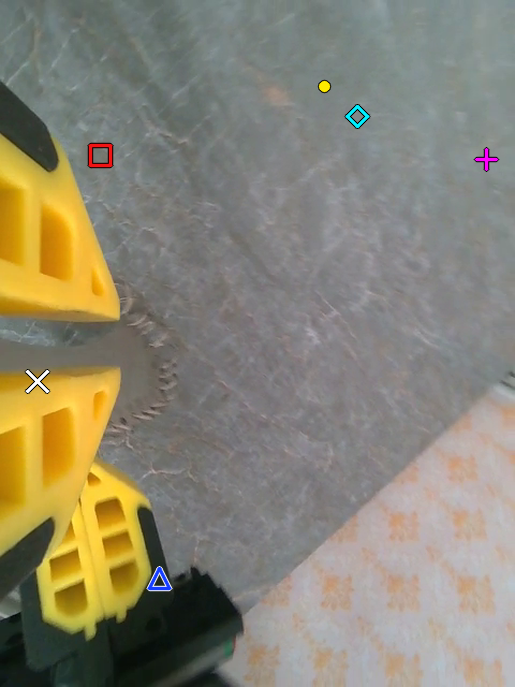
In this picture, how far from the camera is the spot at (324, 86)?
It's about 11.8in away.

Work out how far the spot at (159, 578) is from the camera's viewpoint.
Roughly 6.5in from the viewpoint.

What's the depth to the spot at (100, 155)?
The camera is 9.5in from the spot at (100, 155).

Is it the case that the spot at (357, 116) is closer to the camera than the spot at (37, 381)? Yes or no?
no

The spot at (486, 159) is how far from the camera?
About 17.2in from the camera.

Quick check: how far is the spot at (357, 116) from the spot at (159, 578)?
~13.2in

